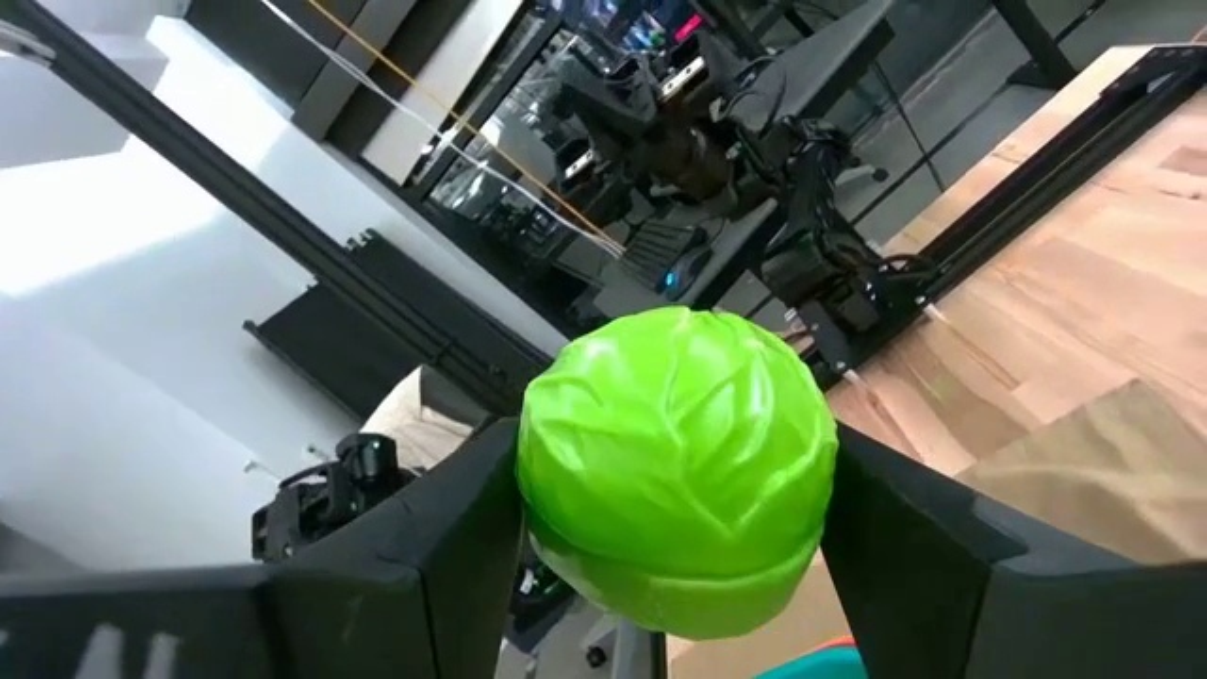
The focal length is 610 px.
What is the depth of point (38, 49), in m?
0.573
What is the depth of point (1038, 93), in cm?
237.8
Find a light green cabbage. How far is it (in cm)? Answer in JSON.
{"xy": [674, 470], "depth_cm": 7.9}
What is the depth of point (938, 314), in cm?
64.2
